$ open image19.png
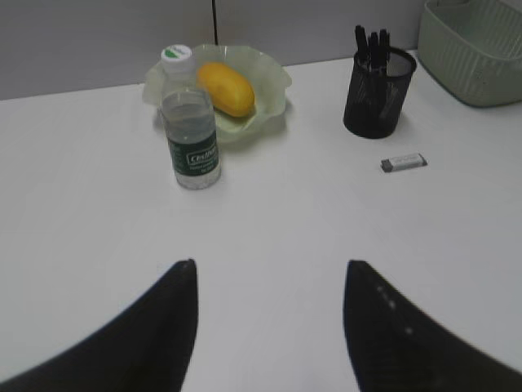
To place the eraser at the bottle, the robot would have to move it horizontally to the left in the image.
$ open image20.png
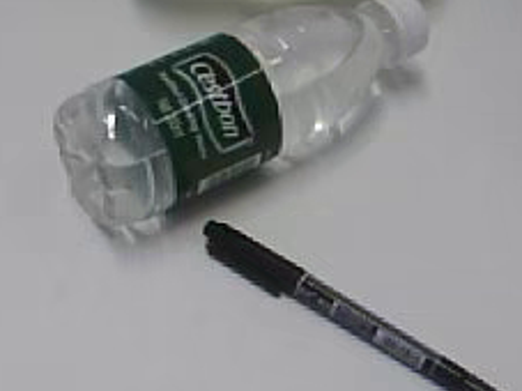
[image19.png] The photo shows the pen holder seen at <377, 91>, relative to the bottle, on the right.
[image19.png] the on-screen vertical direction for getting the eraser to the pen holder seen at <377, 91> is up
